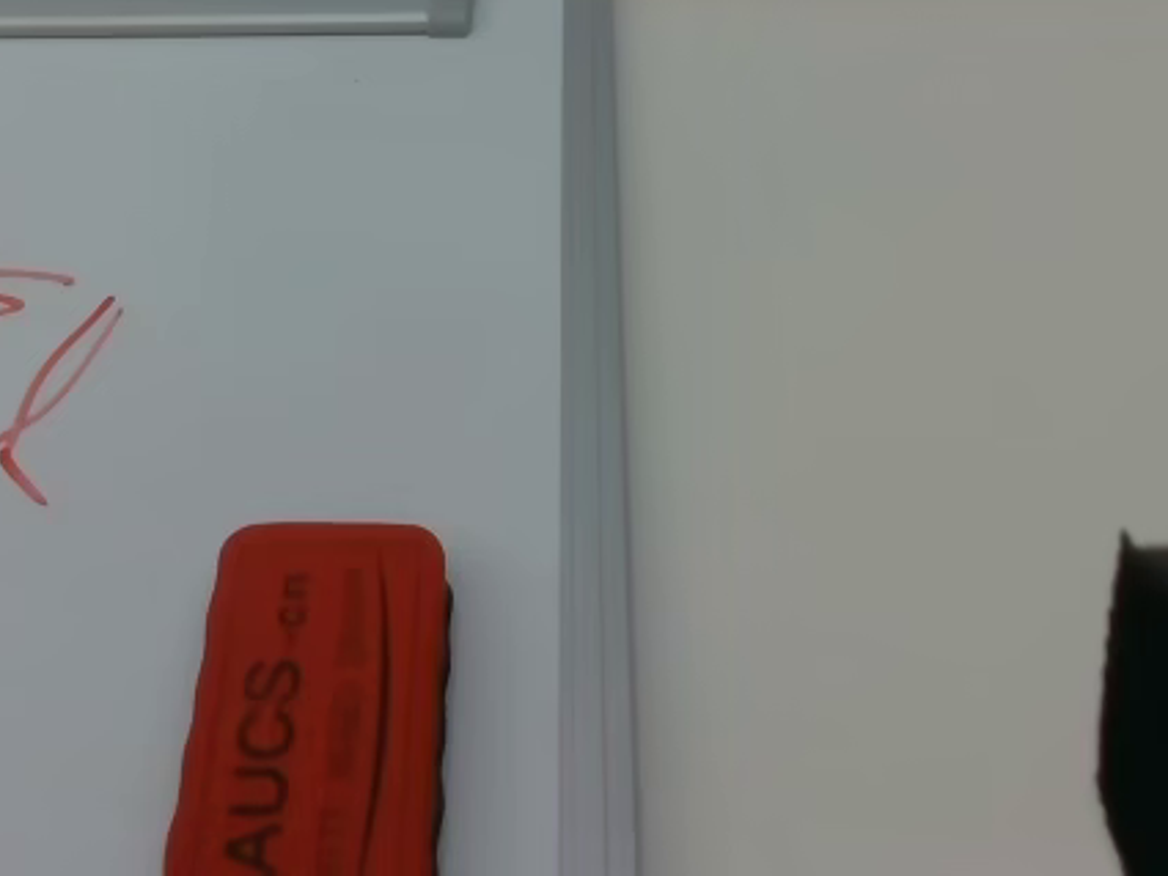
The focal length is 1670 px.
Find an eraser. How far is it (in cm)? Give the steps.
Pixel: (306, 696)
Endpoints: (196, 694), (443, 707)
Apparent size = sqrt((443 - 196)**2 + (707 - 694)**2) = 247 px
Actual size ~ 5.7 cm
Distance from the camera = focal length * actual size / apparent size = 1670 * 5.7 / 247 = 38.5 cm
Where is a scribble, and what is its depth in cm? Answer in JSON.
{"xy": [4, 448], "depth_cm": 47.0}
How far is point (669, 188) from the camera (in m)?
0.533
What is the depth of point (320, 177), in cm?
54.0
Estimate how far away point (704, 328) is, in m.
0.492
